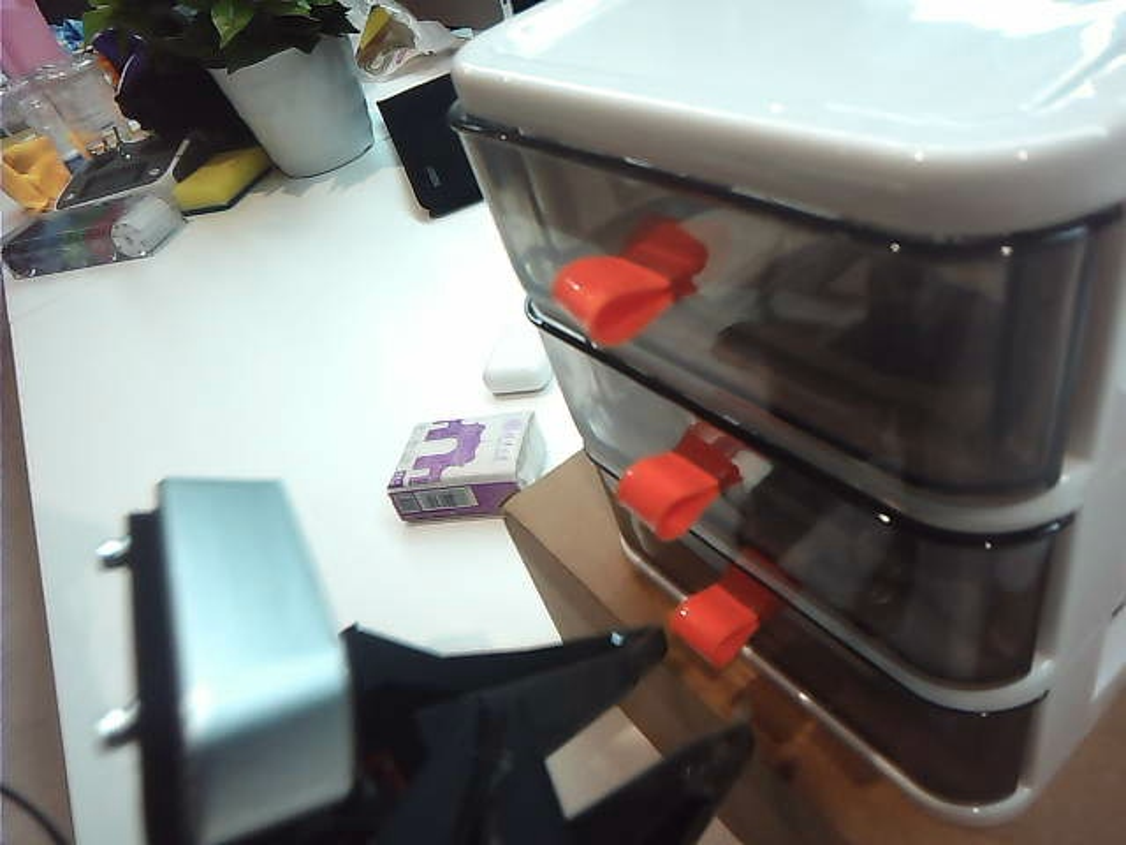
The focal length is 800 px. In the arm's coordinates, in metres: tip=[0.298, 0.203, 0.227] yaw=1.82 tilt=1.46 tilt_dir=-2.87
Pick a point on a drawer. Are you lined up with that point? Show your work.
Drawer: at (845, 352)
Where the gripper would land if lowered straight down: below the image
Offset right in the image: about 0.052 m
Offset up in the image: about 0.048 m
Image right, in the arm's axes = (cos(yaw), sin(yaw)) = (cos(1.82), sin(1.82)) = (-0.247, 0.969)
Image up, in the arm's axes = (-sin(yaw), cos(yaw)) = (-0.969, -0.247)
Move = offset right * image right + offset up * image up = 0.052 * (-0.247, 0.969) + 0.048 * (-0.969, -0.247) = (-0.059, 0.039) m
New position = tip + move = (0.298, 0.203) + (-0.059, 0.039) = (0.239, 0.242) m
Distance to move = sqrt((-0.059)^2 + 0.039^2) = 0.071 m
Lined up (within 0.02 m)? 0.071 >= 0.02, so no
